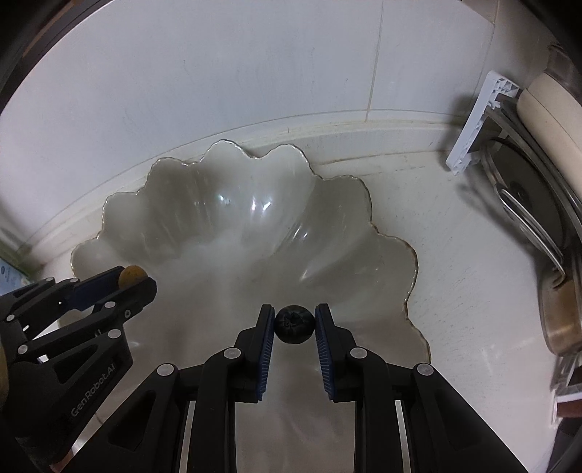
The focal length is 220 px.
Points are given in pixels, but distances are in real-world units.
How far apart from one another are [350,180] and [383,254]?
0.186ft

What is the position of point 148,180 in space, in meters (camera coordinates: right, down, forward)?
(-0.136, -0.065, 0.171)

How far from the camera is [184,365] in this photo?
0.155 metres

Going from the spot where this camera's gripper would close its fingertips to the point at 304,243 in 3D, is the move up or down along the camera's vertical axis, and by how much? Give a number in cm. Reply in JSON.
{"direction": "up", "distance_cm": 4.2}

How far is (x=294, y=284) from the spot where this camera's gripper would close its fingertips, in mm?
52

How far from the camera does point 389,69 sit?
6.45 inches

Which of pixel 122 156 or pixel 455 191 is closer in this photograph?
pixel 122 156

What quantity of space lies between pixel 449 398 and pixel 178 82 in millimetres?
255

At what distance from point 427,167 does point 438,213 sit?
0.081 m

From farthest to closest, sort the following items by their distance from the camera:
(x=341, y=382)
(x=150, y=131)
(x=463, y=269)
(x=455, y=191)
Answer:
(x=455, y=191) → (x=463, y=269) → (x=150, y=131) → (x=341, y=382)

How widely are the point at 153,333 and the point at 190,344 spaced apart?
4.1cm

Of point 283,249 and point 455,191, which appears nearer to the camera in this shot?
point 283,249

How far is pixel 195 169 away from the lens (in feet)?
0.596

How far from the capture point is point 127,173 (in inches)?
7.52

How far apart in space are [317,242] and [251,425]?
0.154m

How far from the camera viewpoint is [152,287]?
5.27 inches

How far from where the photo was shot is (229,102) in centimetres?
17.1

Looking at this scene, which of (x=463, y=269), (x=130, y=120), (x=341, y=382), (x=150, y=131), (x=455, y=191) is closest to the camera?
(x=341, y=382)

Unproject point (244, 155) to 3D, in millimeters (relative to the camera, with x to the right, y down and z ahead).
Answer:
(-43, -82, 179)

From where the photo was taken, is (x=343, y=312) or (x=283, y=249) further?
(x=283, y=249)

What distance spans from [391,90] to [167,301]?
32.3cm

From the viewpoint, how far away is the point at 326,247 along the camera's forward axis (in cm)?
17.0

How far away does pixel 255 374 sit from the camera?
2.56 inches

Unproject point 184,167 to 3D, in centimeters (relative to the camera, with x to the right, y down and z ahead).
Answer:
(-10.1, -7.6, 17.9)

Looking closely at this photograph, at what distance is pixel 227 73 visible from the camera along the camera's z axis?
0.144 meters

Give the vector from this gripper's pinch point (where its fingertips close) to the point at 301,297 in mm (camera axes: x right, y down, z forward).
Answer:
(5, 1, 46)

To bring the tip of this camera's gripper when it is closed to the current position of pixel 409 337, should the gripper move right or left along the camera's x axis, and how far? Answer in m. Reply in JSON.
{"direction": "right", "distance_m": 0.064}
